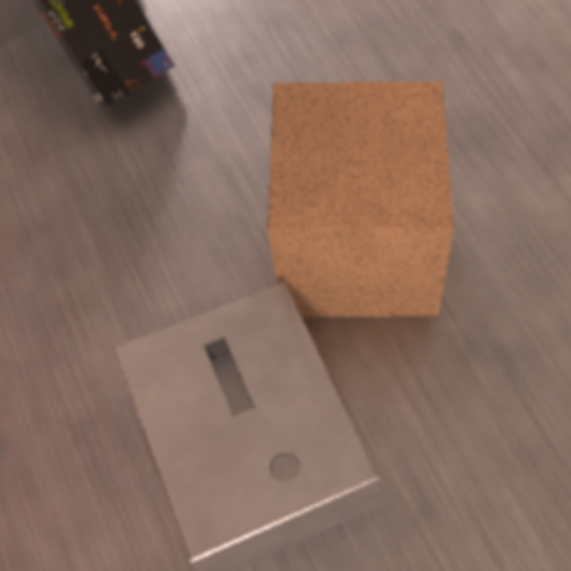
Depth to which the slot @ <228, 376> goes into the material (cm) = 1.6
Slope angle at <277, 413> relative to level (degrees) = 0
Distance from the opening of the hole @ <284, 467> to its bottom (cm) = 0.4
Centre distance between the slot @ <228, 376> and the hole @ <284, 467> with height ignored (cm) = 4.7
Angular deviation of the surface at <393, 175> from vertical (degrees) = 90
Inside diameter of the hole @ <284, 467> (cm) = 1.2
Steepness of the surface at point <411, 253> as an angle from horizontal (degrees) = 90
